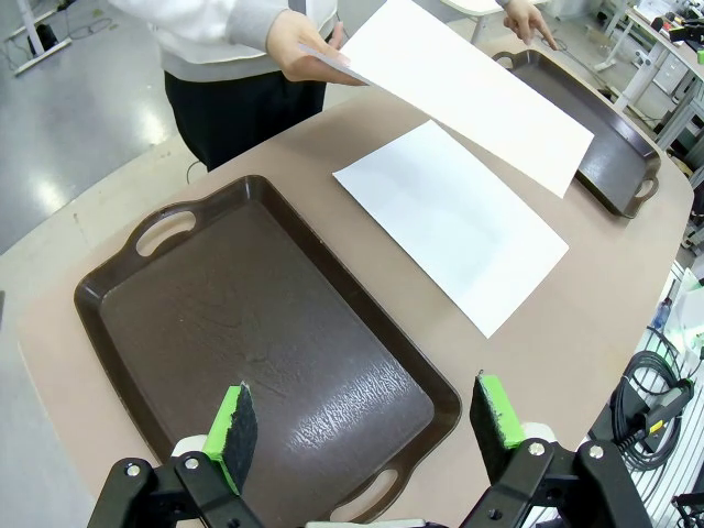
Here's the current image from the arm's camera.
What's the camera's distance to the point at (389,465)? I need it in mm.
373 mm.
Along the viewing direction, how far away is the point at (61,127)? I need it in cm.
169.1 cm.
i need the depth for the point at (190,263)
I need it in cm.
45.0 cm.
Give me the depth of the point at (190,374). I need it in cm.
39.3 cm.
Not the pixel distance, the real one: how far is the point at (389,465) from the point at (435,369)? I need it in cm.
11.3 cm.
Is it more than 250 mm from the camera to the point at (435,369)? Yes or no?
Yes.
